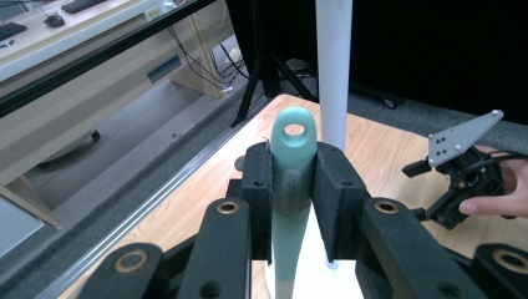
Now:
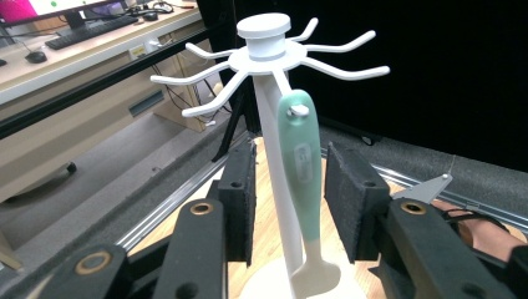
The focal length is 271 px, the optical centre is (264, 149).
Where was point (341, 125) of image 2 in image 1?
[363, 88]
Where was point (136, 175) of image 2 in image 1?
[157, 141]
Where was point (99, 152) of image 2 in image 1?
[120, 120]
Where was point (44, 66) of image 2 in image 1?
[63, 30]
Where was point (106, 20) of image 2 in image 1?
out of view
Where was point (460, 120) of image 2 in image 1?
[493, 78]
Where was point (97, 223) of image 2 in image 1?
[124, 186]
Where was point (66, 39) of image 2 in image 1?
[81, 2]
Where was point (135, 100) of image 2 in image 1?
[153, 65]
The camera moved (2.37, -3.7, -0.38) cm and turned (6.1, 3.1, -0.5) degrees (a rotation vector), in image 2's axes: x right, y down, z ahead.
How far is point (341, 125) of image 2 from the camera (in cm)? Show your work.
Same point in image 1: (363, 88)
Lens distortion: small
Corrected for the turn = (363, 88) rotated by (-6.1, -3.1, 0.5) degrees = (345, 119)
Shift in y = 119 − 125 = -6 px, too small to triangulate
Estimated depth ≈ 162.0 cm
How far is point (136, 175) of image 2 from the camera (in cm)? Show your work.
Same point in image 1: (157, 141)
Lens distortion: small
Corrected for the turn = (157, 141) rotated by (-6.1, -3.1, 0.5) degrees = (139, 169)
Shift in y = 169 − 175 = -6 px, too small to triangulate
Estimated depth ≈ 161.1 cm
